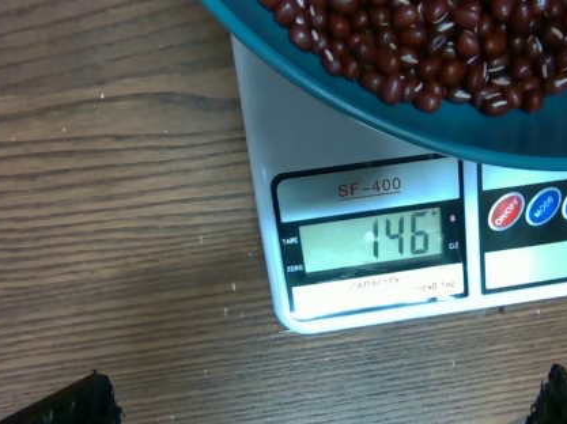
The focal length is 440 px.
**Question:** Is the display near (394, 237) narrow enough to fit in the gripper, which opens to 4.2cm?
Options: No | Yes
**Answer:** Yes

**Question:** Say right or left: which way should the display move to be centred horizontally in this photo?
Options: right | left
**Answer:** left

